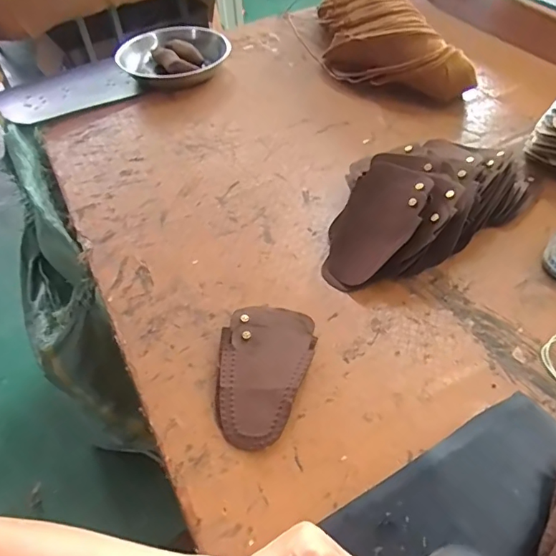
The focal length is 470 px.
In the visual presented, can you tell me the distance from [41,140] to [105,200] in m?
0.20

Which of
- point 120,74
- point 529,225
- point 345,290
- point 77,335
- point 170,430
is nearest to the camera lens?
point 170,430

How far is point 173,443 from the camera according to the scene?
0.42 m

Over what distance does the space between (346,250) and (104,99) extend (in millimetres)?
584

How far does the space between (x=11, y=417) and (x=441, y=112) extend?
119.8cm

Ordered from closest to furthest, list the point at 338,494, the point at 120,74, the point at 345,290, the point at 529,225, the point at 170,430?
1. the point at 338,494
2. the point at 170,430
3. the point at 345,290
4. the point at 529,225
5. the point at 120,74

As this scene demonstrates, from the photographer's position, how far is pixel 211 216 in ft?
2.04

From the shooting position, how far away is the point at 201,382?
462mm

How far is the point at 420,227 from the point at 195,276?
0.26 meters

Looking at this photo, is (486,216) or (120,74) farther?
(120,74)

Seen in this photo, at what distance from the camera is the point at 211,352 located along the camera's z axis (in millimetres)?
484

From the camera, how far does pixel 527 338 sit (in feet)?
1.58

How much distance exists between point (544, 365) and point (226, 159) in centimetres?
48.8

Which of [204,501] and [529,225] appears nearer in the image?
[204,501]

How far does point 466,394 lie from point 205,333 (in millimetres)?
264

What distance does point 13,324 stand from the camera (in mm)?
1324

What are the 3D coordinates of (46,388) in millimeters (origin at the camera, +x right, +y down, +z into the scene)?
(-574, 275, 1176)

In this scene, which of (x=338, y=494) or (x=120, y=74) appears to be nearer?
(x=338, y=494)

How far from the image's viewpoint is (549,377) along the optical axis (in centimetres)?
45.3

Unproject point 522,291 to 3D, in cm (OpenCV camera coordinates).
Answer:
(26.9, 1.5, 52.0)

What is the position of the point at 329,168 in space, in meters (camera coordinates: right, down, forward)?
(0.075, -0.158, 0.680)

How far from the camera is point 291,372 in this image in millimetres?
449

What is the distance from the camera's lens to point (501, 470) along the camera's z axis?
381mm
